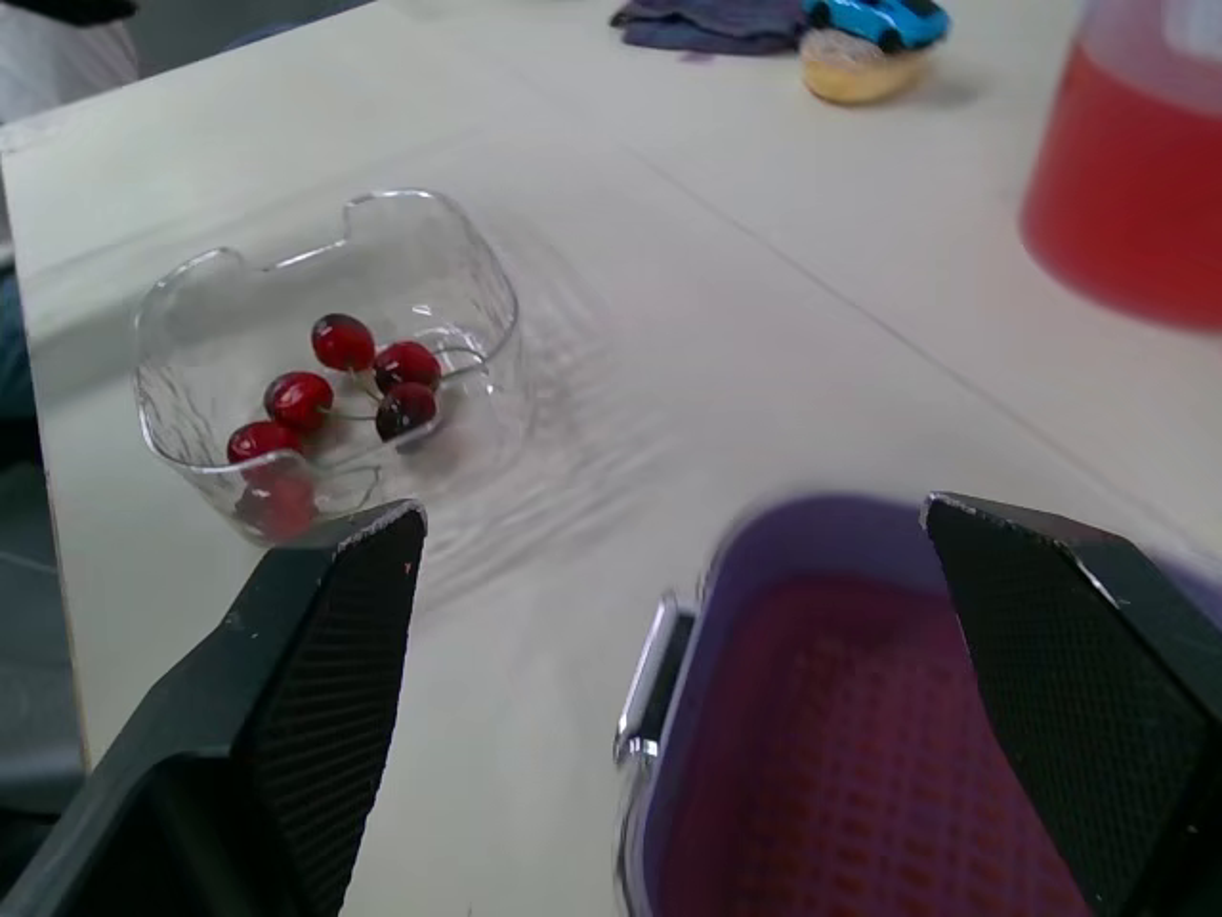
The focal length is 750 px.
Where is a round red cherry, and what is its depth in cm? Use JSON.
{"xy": [340, 339], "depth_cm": 37.5}
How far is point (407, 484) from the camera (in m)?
0.339
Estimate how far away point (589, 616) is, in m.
0.285
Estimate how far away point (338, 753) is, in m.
0.070
